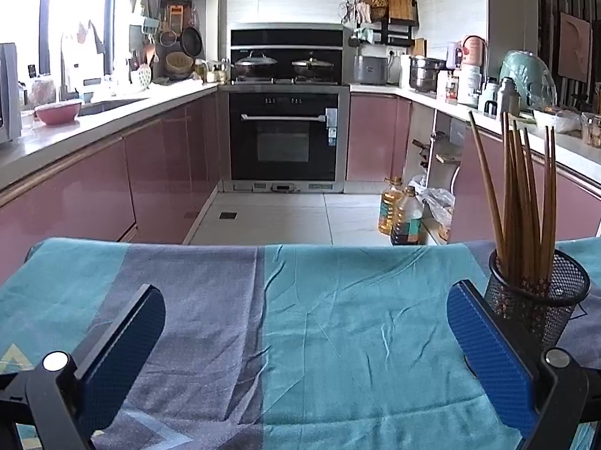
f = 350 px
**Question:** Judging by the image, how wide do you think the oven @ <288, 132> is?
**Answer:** 0.81 meters

